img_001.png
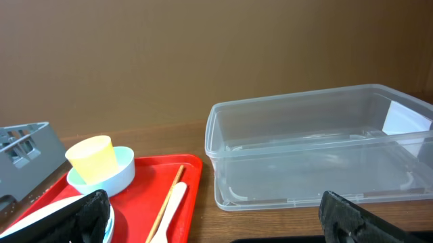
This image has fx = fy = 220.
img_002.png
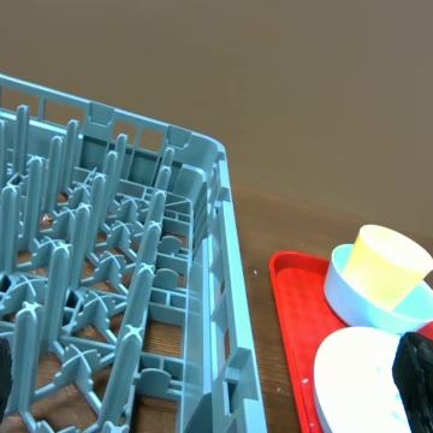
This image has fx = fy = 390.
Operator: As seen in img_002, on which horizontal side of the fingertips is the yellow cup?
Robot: Right.
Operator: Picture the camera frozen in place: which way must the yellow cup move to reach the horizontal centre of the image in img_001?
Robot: Right.
